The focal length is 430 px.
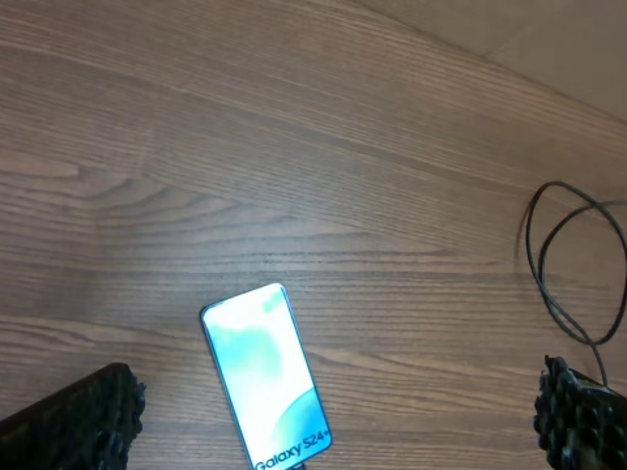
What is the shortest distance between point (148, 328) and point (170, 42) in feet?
0.84

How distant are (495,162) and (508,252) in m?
0.11

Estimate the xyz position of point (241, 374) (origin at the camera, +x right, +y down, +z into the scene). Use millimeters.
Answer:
(-61, 120, 369)

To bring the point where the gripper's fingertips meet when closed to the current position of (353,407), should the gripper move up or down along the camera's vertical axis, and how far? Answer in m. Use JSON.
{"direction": "down", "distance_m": 0.133}

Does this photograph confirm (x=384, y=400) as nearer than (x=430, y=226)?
Yes

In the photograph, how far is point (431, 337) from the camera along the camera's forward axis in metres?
0.45

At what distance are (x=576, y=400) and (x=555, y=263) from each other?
1.680ft

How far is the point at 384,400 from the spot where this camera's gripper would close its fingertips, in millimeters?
355

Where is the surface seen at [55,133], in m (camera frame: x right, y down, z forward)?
(-0.208, -0.082, 0.357)

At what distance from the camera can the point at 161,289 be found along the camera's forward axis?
14.42 inches

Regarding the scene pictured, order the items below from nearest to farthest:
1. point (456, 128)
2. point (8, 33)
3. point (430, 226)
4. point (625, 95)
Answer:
point (8, 33) → point (430, 226) → point (456, 128) → point (625, 95)

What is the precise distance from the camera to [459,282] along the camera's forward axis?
1.531ft

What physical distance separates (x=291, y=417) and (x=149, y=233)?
20.3cm

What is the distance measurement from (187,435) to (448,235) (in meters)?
0.33

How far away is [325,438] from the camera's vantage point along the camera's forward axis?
38.5cm

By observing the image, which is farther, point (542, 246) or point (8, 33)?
point (542, 246)

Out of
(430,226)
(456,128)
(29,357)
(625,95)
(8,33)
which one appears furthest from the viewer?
(625,95)

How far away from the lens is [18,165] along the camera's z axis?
1.135ft

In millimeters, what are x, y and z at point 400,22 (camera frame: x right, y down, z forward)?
(102, -249, 489)

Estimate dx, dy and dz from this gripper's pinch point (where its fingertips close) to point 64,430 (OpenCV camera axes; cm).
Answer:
(-4.9, 0.0, -2.0)

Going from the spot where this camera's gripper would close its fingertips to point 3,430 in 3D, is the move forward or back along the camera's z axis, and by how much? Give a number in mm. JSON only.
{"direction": "back", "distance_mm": 27}

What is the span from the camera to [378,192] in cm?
44.8

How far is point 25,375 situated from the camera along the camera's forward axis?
32.8cm

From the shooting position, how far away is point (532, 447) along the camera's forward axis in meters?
0.47

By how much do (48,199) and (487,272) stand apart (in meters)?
0.44

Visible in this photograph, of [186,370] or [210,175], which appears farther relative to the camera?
[210,175]

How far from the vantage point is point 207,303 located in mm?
376
